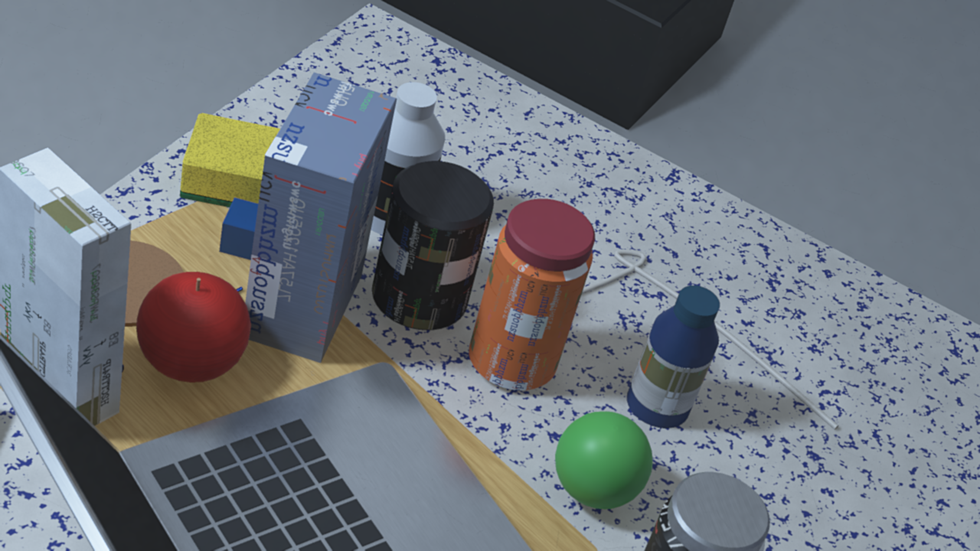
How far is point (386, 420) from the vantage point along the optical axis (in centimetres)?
113.6

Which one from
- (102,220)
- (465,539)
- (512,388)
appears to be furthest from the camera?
(512,388)

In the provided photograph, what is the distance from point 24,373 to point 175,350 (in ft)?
0.596

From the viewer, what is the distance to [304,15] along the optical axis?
2614 mm

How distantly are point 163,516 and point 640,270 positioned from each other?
0.456 m

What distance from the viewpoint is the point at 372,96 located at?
113.2 centimetres

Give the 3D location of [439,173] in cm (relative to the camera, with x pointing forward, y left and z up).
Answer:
(118.7, 3.7, 7.4)

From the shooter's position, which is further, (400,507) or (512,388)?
(512,388)

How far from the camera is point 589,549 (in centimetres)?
110.5

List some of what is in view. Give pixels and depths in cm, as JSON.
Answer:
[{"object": "can", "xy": [431, 244], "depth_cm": 116.0}, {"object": "box", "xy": [316, 214], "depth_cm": 108.8}]

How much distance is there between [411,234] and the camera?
1.161 m

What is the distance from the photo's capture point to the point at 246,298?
115.5 centimetres

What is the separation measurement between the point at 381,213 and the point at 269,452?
10.04 inches

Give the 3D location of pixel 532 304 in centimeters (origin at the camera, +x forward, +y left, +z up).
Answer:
(113.2, -2.9, -2.0)

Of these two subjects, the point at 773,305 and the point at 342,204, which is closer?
the point at 342,204

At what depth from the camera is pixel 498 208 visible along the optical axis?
1.343 metres

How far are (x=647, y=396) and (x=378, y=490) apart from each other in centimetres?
21.8

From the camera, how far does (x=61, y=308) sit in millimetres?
1023
